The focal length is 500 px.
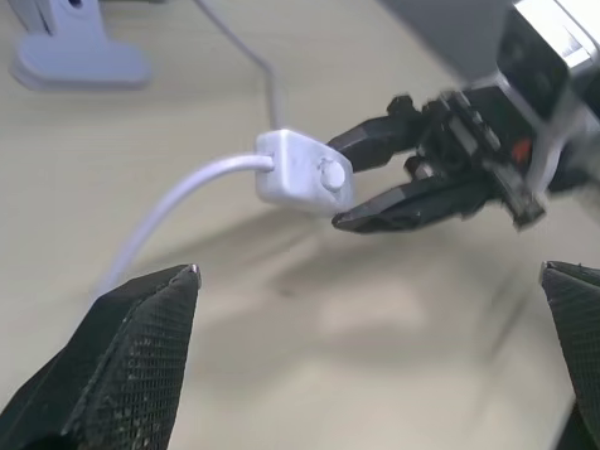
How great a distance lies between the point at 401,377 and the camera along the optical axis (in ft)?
0.85

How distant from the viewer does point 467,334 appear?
0.30 m

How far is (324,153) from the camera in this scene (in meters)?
0.20

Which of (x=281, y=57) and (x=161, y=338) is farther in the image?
(x=281, y=57)

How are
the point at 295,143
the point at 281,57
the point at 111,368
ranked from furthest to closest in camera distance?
the point at 281,57
the point at 295,143
the point at 111,368

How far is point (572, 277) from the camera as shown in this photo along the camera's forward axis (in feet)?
0.29

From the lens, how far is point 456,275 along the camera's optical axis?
1.103 feet

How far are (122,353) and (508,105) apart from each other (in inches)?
8.54

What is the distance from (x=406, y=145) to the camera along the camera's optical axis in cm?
26.1

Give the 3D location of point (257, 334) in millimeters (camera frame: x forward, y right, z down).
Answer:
(237, -20, 52)

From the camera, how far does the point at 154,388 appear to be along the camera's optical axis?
7.8cm

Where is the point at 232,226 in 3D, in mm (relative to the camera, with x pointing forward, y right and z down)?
(274, -36, 1)

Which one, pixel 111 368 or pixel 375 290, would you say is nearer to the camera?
pixel 111 368

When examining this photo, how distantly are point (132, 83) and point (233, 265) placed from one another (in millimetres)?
137

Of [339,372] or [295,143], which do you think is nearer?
[295,143]

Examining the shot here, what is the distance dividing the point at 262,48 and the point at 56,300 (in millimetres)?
283

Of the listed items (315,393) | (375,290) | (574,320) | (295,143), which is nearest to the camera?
(574,320)

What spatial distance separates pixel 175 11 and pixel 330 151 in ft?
0.83

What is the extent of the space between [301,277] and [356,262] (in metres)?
0.04

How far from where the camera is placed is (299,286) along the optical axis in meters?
0.27

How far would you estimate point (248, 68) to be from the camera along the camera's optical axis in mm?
388

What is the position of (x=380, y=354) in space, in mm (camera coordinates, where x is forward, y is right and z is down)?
(264, 43, 70)

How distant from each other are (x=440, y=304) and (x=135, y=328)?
0.27 metres
